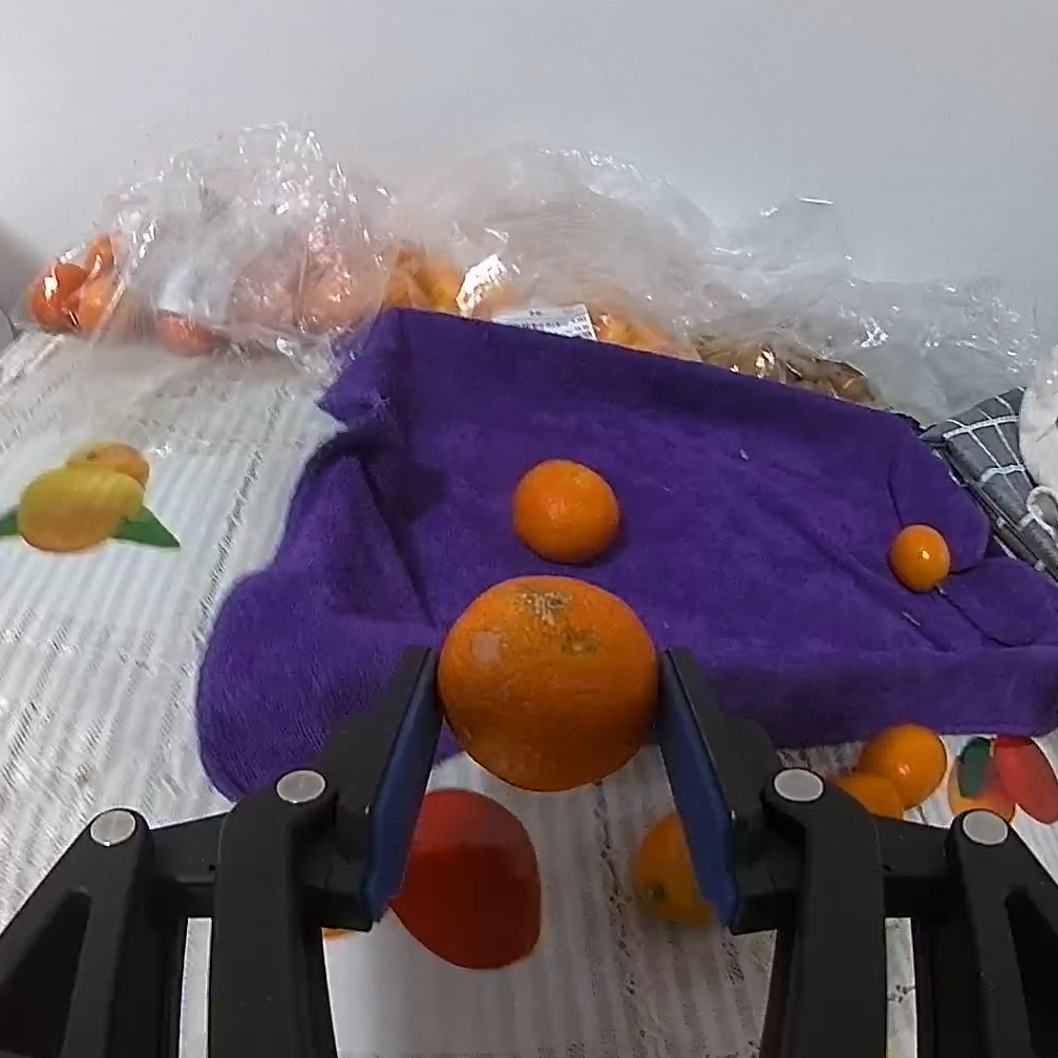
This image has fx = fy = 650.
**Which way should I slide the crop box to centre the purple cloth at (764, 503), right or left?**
right

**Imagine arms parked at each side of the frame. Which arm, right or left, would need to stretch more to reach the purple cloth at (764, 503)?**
left

